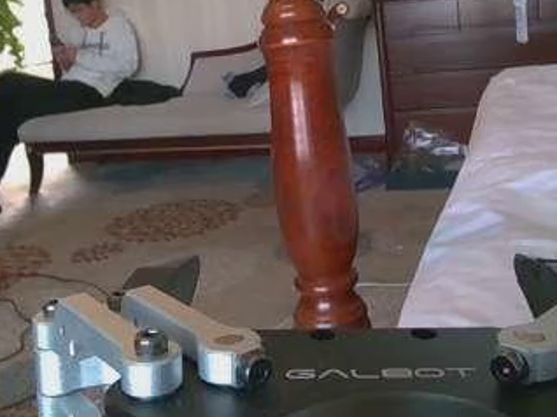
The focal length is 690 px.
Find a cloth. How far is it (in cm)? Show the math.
Position in the image: (105, 62)
Endpoints: (77, 54), (137, 54)
Span in pixels = 137 − 77 = 60 px
Real span ≈ 34.0 cm
Depth = focal length × real span / span in pixels = 690 × 34.0 / 60 = 391.0 cm
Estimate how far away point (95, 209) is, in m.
3.285
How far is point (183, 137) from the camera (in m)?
3.441
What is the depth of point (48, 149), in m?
3.674
